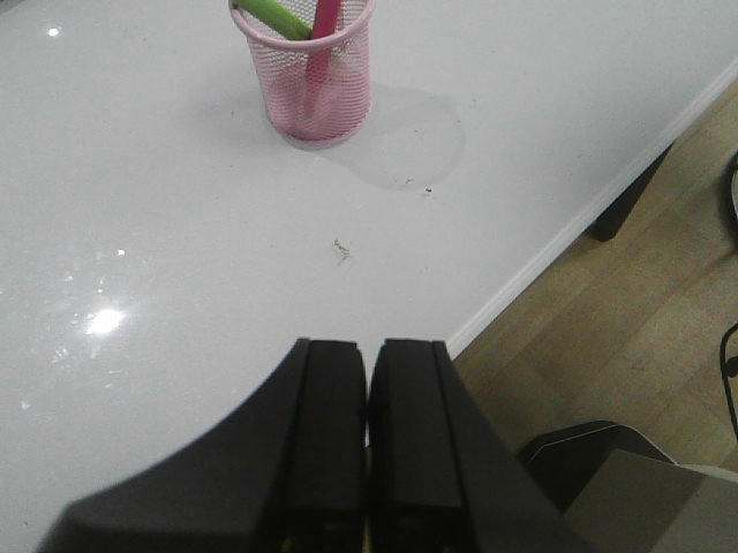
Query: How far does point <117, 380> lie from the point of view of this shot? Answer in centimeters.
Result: Roughly 34.3 cm.
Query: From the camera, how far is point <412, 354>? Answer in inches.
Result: Roughly 4.2 in.
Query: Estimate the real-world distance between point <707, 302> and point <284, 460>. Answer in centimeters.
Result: Roughly 129.6 cm.
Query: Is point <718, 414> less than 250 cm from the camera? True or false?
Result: True.
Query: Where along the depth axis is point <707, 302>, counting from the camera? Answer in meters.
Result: Roughly 1.164 m.
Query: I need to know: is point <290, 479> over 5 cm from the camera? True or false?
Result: True.
